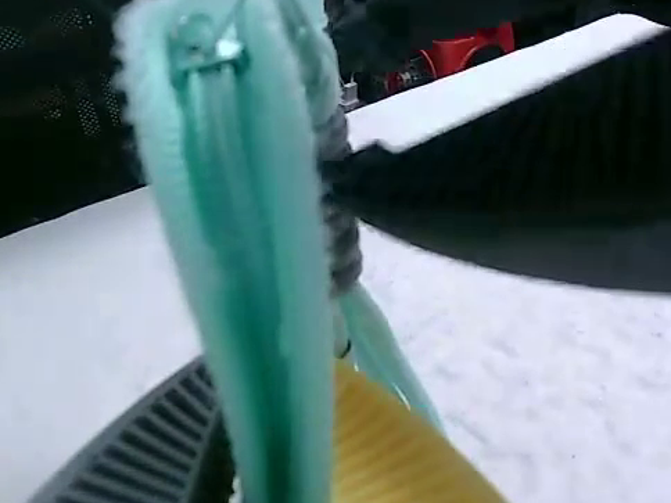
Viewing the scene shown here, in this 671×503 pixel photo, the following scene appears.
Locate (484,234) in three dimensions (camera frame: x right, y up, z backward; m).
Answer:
(0.019, 0.002, -0.083)

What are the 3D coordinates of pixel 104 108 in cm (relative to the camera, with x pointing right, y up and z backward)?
(-22.1, 13.7, -58.5)

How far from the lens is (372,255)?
412 millimetres

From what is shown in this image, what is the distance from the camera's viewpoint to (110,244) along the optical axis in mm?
448

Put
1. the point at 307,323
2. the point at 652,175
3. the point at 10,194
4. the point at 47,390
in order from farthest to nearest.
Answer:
the point at 10,194
the point at 47,390
the point at 307,323
the point at 652,175

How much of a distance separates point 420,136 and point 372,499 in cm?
47.0

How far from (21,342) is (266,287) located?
339mm

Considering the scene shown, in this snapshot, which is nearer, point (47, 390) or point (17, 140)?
point (47, 390)

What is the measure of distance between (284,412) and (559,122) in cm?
5.6

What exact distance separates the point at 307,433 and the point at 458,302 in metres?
0.283

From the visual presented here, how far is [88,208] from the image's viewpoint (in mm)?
491

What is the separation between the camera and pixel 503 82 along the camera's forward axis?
61.5cm

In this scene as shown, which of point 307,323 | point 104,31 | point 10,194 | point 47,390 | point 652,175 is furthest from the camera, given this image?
point 10,194

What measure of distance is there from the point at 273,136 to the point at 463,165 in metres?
0.027

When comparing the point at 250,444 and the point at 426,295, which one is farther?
the point at 426,295

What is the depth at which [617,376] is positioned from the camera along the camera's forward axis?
31.8 cm

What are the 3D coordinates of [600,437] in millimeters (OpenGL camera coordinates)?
(118, -83, -291)

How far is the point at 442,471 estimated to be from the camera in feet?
0.325

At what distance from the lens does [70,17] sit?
493 mm

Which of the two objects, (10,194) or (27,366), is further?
(10,194)

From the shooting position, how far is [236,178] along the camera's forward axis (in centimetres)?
8.6

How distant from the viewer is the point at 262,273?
0.088 meters
